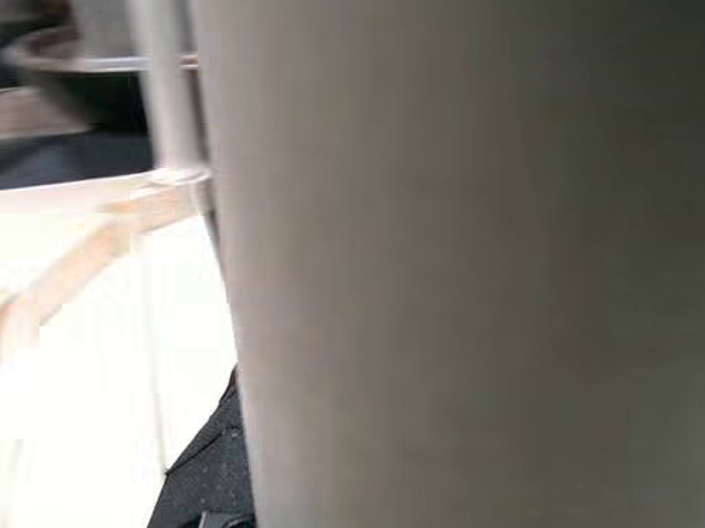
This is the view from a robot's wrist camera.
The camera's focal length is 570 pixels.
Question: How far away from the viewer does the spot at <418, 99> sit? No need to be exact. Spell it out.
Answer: four centimetres

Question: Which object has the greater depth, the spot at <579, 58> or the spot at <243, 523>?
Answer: the spot at <243, 523>

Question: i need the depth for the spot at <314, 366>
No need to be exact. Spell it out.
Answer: five centimetres

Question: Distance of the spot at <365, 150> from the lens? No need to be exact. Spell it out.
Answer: four centimetres

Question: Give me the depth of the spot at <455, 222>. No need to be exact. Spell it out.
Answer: four centimetres

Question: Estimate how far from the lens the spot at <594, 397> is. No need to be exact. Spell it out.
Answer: four centimetres

